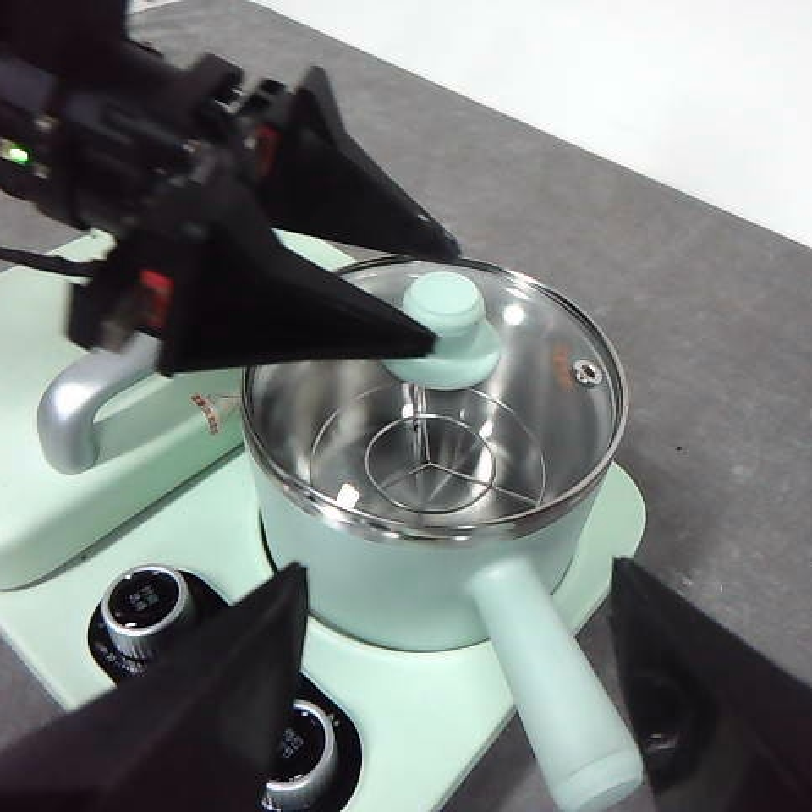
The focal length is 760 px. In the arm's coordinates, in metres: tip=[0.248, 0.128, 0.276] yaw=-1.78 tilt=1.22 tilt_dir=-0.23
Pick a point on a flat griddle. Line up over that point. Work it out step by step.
Flat griddle: at (4, 440)
Going straight down, the gripper lands: below the picture
Gap right in the picture ≈ -0.194 m
Gap up in the picture ≈ 0.171 m
Picture right, in the arm's axes = (cos(yaw), sin(yaw)) = (cos(-1.78), sin(-1.78)) = (-0.208, -0.978)
Picture up, in the arm's axes = (-sin(yaw), cos(yaw)) = (0.978, -0.208)
Move = gap right * picture right + gap up * picture up = -0.194 * (-0.208, -0.978) + 0.171 * (0.978, -0.208) = (0.208, 0.154) m
Goal = tip + move = (0.248, 0.128) + (0.208, 0.154) = (0.456, 0.282) m
Length of the move = sqrt(0.208^2 + 0.154^2) = 0.259 m
Lined up before moving (within 0.02 m)? 0.259 >= 0.02, so no
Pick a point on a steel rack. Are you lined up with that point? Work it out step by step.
Steel rack: at (428, 457)
Going straight down, the gripper lands: below the picture
Gap right in the picture ≈ -0.006 m
Gap up in the picture ≈ 0.177 m
Picture right, in the arm's axes = (cos(yaw), sin(yaw)) = (cos(-1.78), sin(-1.78)) = (-0.208, -0.978)
Picture up, in the arm's axes = (-sin(yaw), cos(yaw)) = (0.978, -0.208)
Move = gap right * picture right + gap up * picture up = -0.006 * (-0.208, -0.978) + 0.177 * (0.978, -0.208) = (0.174, -0.031) m
Goal = tip + move = (0.248, 0.128) + (0.174, -0.031) = (0.422, 0.097) m
Length of the move = sqrt(0.174^2 + (-0.031)^2) = 0.177 m
Lined up (within 0.02 m)? 0.177 >= 0.02, so no
